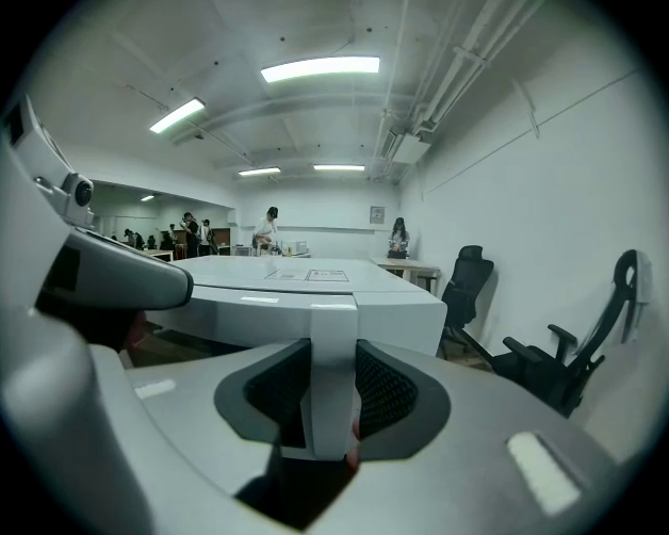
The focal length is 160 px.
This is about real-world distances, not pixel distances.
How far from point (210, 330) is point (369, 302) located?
12.8 cm

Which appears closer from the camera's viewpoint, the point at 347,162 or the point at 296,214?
the point at 347,162

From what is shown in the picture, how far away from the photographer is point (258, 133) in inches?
113.26

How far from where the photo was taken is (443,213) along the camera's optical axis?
7.414 feet

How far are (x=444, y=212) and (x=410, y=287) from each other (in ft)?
9.277

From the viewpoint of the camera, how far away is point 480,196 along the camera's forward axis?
1385mm

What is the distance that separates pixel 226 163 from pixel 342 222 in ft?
13.641

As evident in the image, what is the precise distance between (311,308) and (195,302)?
9.5cm

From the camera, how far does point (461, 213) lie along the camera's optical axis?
1793 millimetres

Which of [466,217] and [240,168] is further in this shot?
[240,168]

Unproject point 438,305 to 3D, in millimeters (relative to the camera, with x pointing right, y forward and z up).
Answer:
(87, 120, -32)

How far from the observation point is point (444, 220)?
223.6 cm

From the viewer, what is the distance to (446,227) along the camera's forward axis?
7.165 ft

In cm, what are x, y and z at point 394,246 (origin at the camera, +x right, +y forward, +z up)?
(127.0, 326.6, 43.8)

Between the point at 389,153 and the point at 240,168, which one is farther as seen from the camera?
the point at 240,168

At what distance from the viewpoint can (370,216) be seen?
4.989 metres

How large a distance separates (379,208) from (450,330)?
13.899 feet

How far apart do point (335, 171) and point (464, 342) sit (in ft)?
16.555

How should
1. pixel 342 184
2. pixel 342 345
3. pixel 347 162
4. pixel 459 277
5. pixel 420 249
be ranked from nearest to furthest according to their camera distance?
pixel 342 345 → pixel 459 277 → pixel 420 249 → pixel 347 162 → pixel 342 184

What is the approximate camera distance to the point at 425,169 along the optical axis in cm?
280.7

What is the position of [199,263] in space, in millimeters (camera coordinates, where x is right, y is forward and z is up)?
(-211, 211, 5)

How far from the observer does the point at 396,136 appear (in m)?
2.211

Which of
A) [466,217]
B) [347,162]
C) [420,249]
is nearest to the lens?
[466,217]
